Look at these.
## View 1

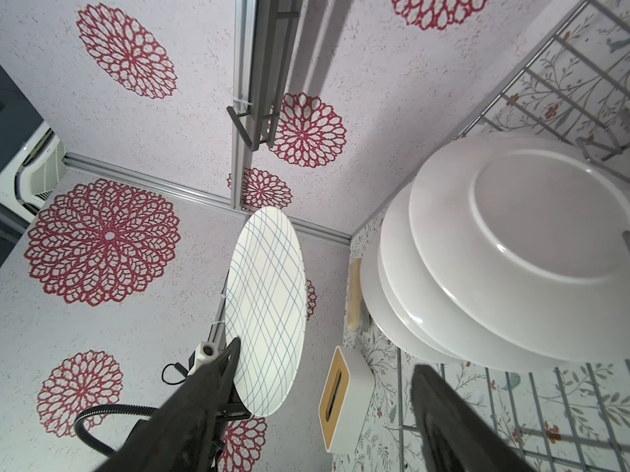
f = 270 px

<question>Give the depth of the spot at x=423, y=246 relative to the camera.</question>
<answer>About 21.3 cm.</answer>
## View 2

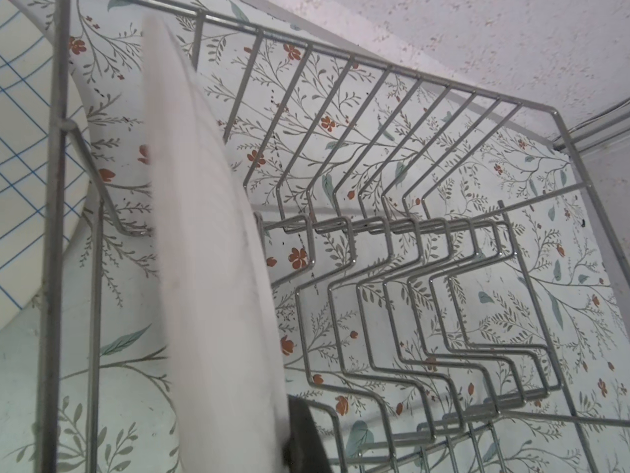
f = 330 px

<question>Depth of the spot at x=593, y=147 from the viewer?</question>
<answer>About 60.3 cm.</answer>
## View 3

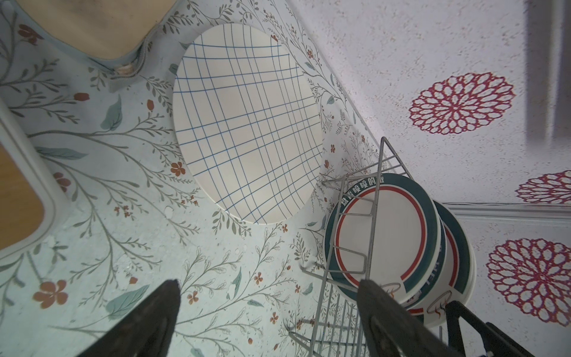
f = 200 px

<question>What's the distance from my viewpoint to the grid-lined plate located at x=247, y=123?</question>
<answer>About 26.8 cm.</answer>
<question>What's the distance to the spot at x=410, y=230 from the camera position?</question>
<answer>About 24.9 cm.</answer>
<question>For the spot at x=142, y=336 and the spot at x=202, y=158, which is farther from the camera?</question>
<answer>The spot at x=202, y=158.</answer>
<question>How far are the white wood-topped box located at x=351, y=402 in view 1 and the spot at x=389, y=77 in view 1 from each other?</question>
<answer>About 60.8 cm.</answer>
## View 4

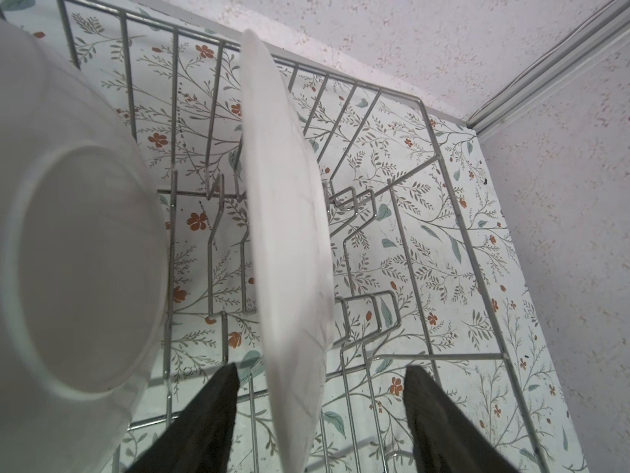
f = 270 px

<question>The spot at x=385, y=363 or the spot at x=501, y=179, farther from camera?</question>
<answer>The spot at x=501, y=179.</answer>
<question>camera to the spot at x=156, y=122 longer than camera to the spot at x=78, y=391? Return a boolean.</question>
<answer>True</answer>
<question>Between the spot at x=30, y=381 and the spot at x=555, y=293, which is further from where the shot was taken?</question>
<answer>The spot at x=555, y=293.</answer>
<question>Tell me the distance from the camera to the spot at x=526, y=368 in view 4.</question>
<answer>About 35.7 cm.</answer>
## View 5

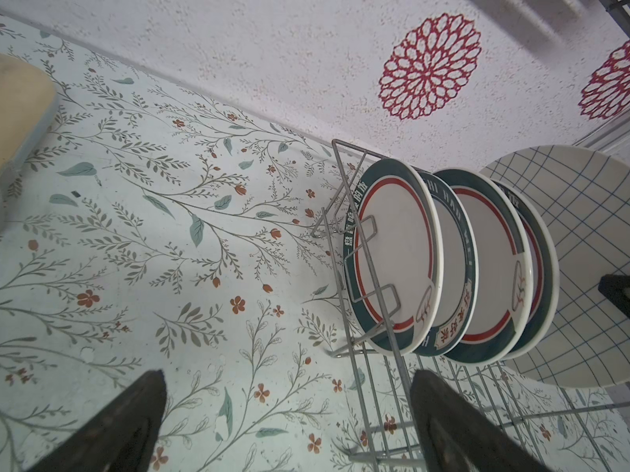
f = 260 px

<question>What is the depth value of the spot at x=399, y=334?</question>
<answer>About 25.3 cm.</answer>
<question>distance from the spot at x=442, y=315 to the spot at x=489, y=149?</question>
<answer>About 56.3 cm.</answer>
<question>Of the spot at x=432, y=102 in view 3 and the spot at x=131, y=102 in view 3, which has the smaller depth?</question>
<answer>The spot at x=131, y=102 in view 3.</answer>
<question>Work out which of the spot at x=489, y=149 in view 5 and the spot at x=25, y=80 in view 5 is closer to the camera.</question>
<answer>The spot at x=25, y=80 in view 5.</answer>
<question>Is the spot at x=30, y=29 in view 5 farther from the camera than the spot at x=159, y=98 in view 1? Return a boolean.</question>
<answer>False</answer>
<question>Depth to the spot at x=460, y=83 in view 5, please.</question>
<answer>About 52.6 cm.</answer>
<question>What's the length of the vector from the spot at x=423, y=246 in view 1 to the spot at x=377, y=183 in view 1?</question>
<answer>About 54.0 cm.</answer>
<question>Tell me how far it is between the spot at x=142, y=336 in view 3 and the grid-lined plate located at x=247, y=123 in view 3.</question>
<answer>About 23.4 cm.</answer>
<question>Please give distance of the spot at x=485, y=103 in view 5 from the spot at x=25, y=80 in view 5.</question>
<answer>About 71.3 cm.</answer>
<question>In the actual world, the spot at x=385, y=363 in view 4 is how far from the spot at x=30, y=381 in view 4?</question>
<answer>About 25.9 cm.</answer>
